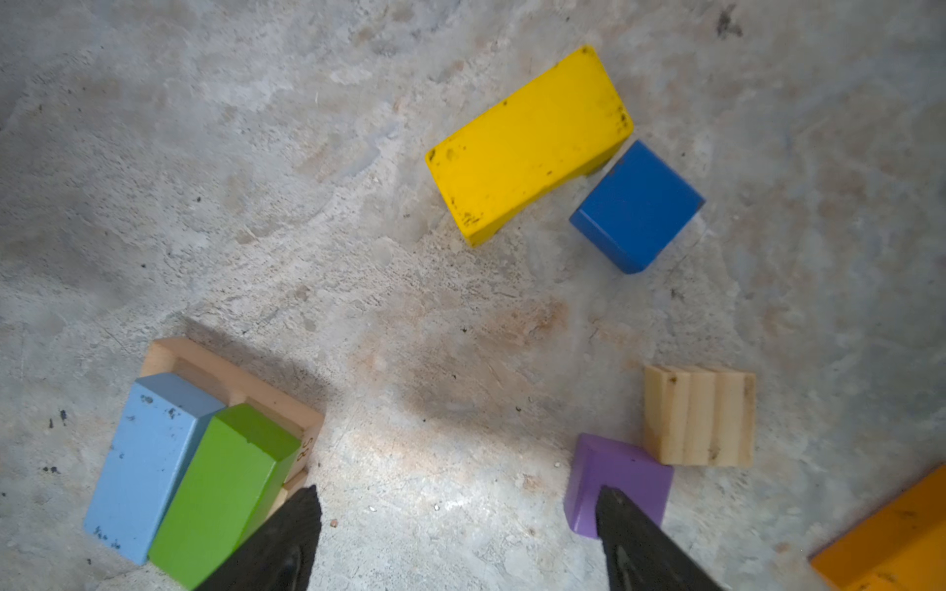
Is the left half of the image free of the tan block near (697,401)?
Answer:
yes
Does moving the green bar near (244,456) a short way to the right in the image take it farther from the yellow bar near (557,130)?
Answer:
no
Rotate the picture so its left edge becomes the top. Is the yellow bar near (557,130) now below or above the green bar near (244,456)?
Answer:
below
